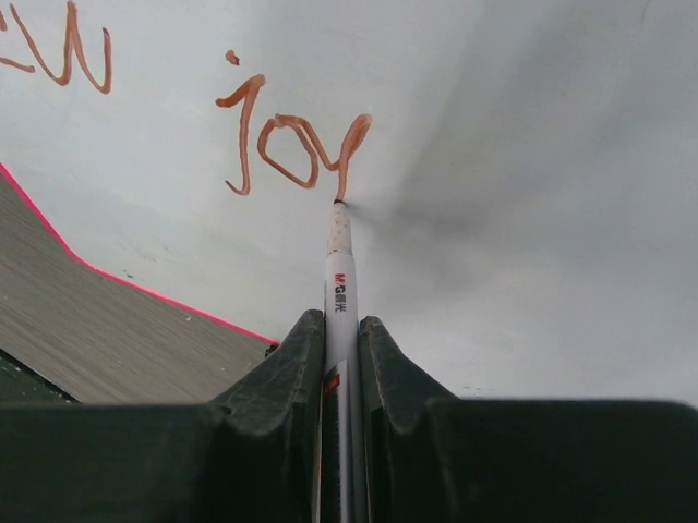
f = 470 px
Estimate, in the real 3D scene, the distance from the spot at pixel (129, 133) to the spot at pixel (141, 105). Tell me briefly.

They're about 2.2 cm apart.

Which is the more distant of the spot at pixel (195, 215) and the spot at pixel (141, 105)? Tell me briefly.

The farther one is the spot at pixel (195, 215).

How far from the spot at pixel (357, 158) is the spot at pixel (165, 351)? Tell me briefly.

Estimated: 30.1 cm.

